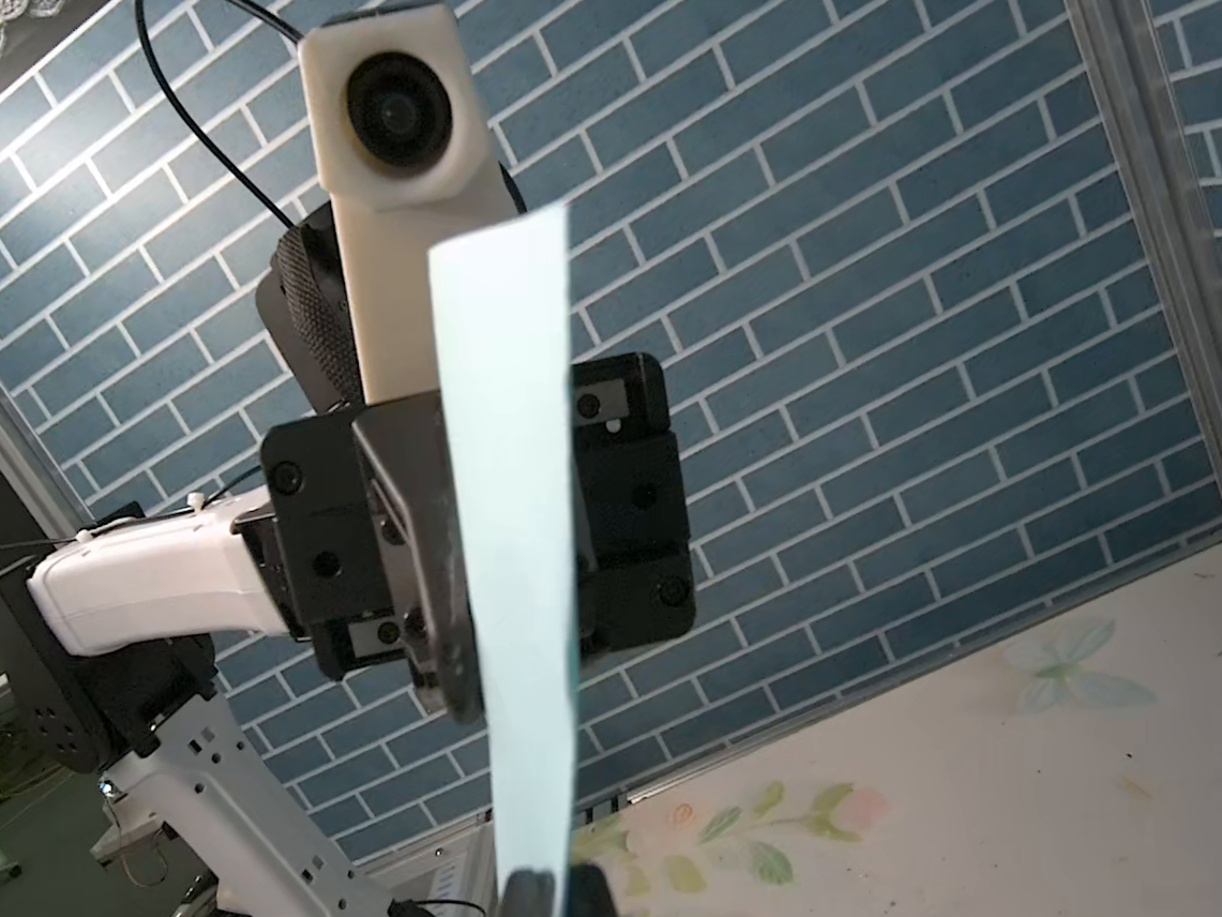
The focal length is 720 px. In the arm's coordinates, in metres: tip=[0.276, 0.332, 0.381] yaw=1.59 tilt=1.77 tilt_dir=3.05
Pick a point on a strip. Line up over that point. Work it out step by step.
Strip: pixel (507, 486)
Going straight down, the gripper lands at: (543, 896)
Error right in the image ≈ 0.020 m (measured parallel to the ground, though from here the point appears left of the landing spot)
Error up in the image ≈ -0.004 m
Image right, in the arm's axes = (cos(yaw), sin(yaw)) = (cos(1.59), sin(1.59)) = (-0.019, 1.000)
Image up, in the arm's axes = (-sin(yaw), cos(yaw)) = (-1.000, -0.019)
Move = error right · image right + error up · image up = 0.020 · (-0.019, 1.000) + (-0.004) · (-1.000, -0.019) = (0.004, 0.020) m
Target = tip + move = (0.276, 0.332) + (0.004, 0.020) = (0.280, 0.352) m
Distance to move = √(0.004² + 0.020²) = 0.02040 m
Lined up before the move (within 0.02 m)? 0.02040 ≥ 0.02, so no
